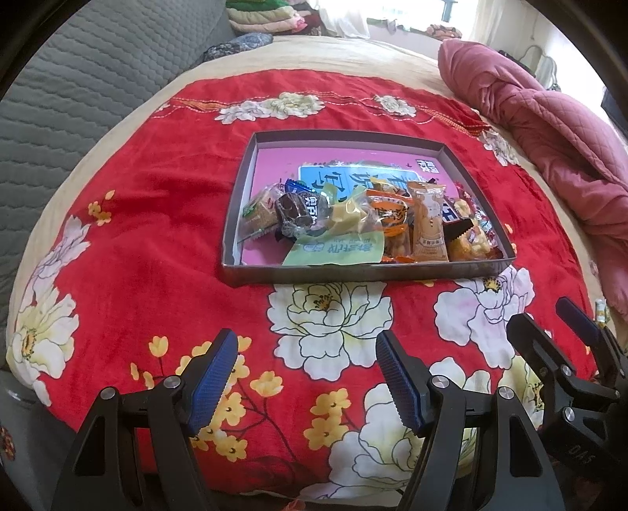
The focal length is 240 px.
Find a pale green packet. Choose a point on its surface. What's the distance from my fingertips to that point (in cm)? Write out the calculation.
Where the fingertips would meet: pixel (308, 332), depth ≈ 13.1 cm
Pale green packet: pixel (354, 247), depth ≈ 18.4 cm
Forward = object depth - fingertip depth = 18.4 - 13.1 = 5.3 cm
Right of the fingertips ≈ 3.5 cm
Down from the fingertips ≈ -5.2 cm
Straight-line distance = √(forward² + right² + down²) = √(5.3² + 3.5² + (-5.2)²) = 8.2 cm
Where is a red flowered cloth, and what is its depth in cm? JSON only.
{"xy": [127, 297], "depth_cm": 18.4}
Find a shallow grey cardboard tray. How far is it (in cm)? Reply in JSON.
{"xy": [236, 274], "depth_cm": 18.8}
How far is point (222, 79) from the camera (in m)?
0.474
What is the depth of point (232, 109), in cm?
38.5
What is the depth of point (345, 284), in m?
0.208
